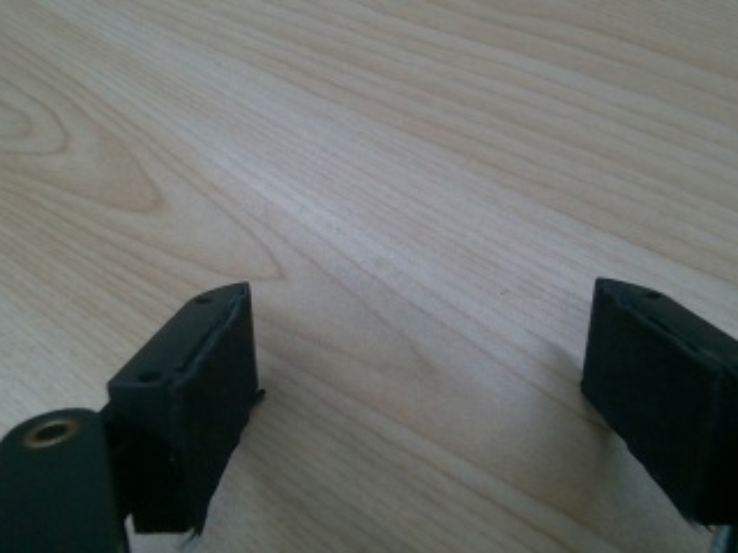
Not the pixel distance, the real one: how far is the spot at pixel column 593, row 505 from the spot at pixel column 291, row 448? In inches, please.
About 2.3 inches.
From where this photo was taken, how far away is the spot at pixel column 134, row 132? In inches, please.
About 5.6 inches.
Checking: how far is the spot at pixel column 593, row 505 from my camera right now? In inches, please.
About 3.7 inches.
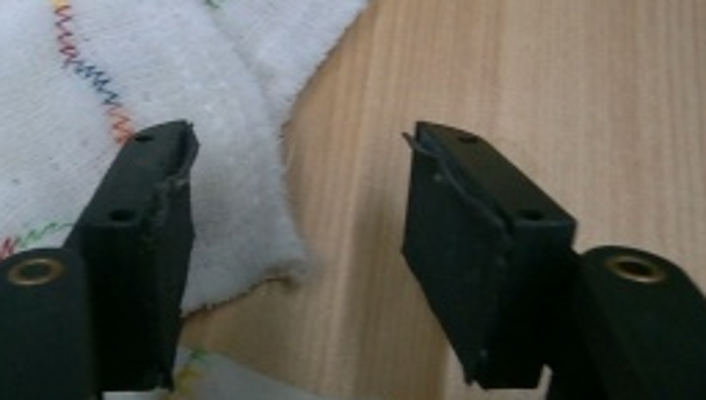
Not the pixel distance, the real one: how far is the spot at pixel column 641, row 180 from the spot at pixel column 139, row 188? In inches, please.
About 3.8 inches.
From where this photo was taken, how far away is the spot at pixel column 241, row 53? In inches, please.
About 4.9 inches.
Checking: how far is the spot at pixel column 641, row 180 from my camera right now? In inches, please.
About 4.9 inches.
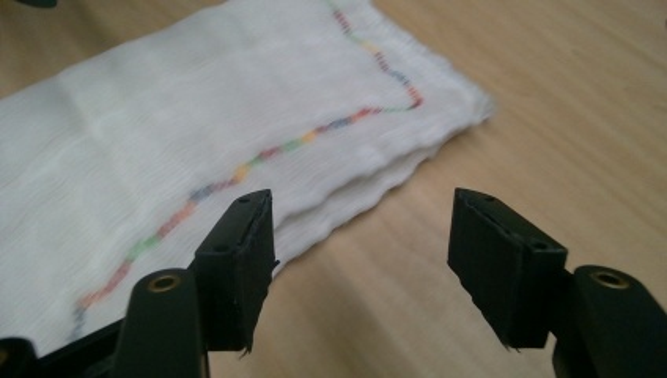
Not the pixel distance, the real one: how far is the spot at pixel column 22, row 323 from the spot at pixel column 165, row 30? In inches, please.
About 6.0 inches.
From where this photo was taken, how far away is the spot at pixel column 22, row 323? In inches, please.
About 5.0 inches.
Checking: how far is the spot at pixel column 224, row 229 from my camera right now? In inches, please.
About 3.0 inches.
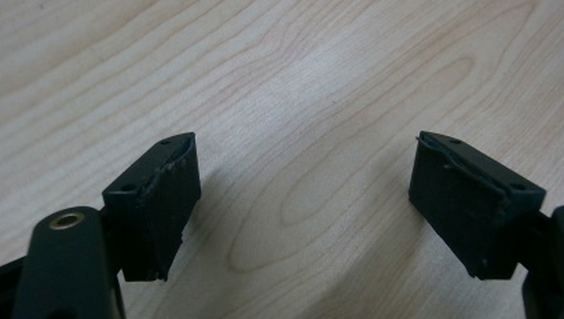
Not the pixel distance, the real one: how far is the spot at pixel column 196, row 37 from the spot at pixel column 445, row 91? In inches, please.
About 4.2 inches.
From where this photo was taken, how far away is the spot at pixel column 445, row 91? In inches, please.
About 4.7 inches.
Checking: how far is the spot at pixel column 196, row 37 from my camera right now? In inches, please.
About 5.2 inches.
